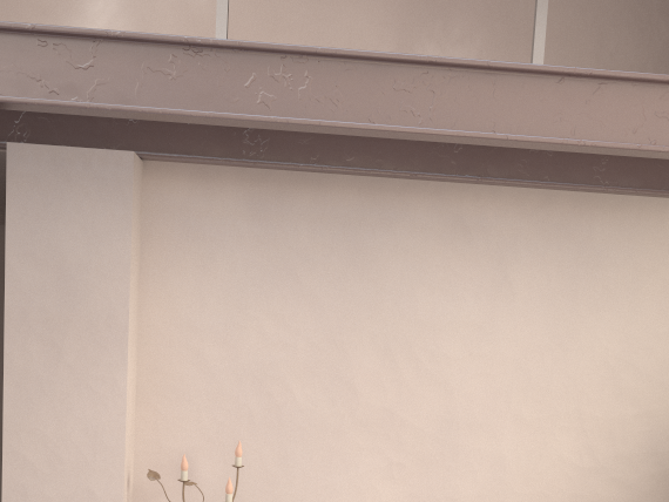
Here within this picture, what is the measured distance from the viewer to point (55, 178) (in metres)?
3.57

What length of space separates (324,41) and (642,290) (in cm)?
249

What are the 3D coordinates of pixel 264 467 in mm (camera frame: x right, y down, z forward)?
(-248, 746, 3677)

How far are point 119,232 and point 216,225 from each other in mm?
352

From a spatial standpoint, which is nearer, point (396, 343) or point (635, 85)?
point (635, 85)

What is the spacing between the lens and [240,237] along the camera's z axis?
375 centimetres

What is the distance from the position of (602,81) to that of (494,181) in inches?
27.8

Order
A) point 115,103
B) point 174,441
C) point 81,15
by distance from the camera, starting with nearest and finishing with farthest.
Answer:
point 115,103, point 174,441, point 81,15

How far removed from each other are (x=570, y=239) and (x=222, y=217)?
120cm

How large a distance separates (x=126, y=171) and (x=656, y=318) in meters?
1.87

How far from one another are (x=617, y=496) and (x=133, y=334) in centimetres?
179

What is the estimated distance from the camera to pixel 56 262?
3.55m

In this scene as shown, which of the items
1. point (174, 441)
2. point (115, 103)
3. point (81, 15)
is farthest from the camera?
point (81, 15)

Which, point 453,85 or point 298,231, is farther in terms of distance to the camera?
point 298,231

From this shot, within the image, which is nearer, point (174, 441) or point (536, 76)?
point (536, 76)

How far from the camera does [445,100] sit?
3.09 meters

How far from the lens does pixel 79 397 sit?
11.5 feet

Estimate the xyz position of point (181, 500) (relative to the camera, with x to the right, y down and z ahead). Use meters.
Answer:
(-0.54, 0.86, 3.66)

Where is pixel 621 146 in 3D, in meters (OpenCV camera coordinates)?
(0.79, -0.28, 3.06)

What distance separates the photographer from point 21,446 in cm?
348

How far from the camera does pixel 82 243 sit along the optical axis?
11.7ft

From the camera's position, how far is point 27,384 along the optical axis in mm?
3506

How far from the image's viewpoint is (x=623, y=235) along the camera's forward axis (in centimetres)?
378
